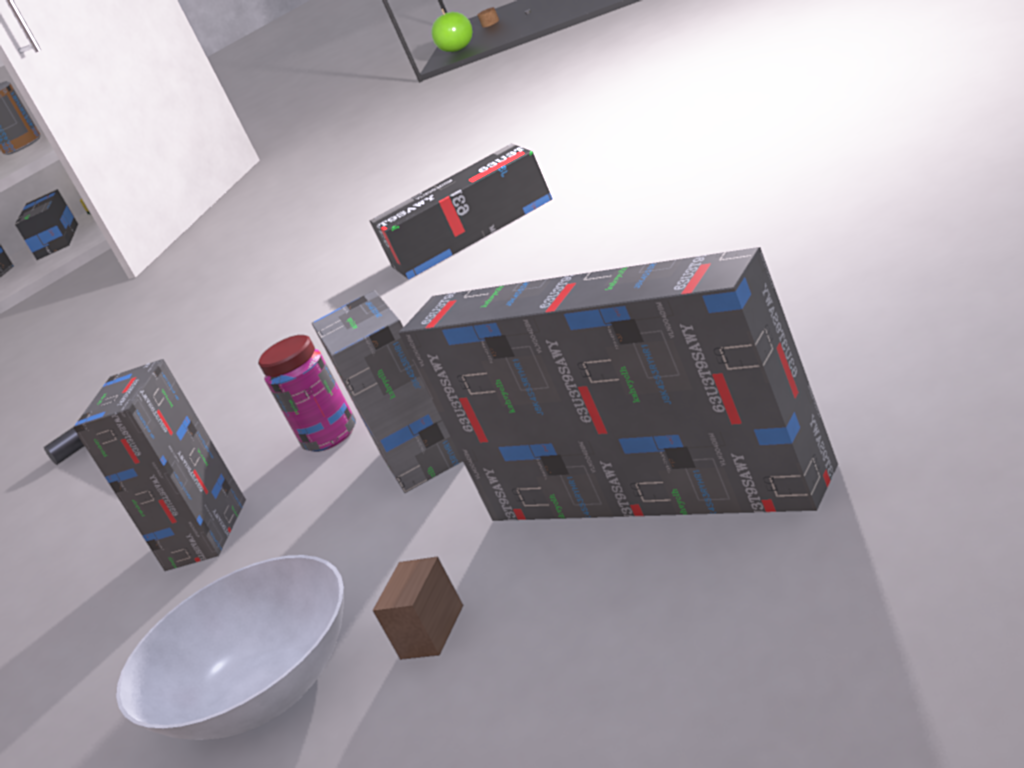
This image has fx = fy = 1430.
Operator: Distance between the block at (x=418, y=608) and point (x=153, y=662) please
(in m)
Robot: 0.24
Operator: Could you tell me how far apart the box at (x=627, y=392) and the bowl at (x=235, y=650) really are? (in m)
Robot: 0.39
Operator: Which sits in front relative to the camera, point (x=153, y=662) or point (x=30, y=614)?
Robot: point (x=153, y=662)
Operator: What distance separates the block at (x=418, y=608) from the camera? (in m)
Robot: 1.03
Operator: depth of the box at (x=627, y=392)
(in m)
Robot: 1.03
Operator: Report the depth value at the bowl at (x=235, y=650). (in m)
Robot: 1.14
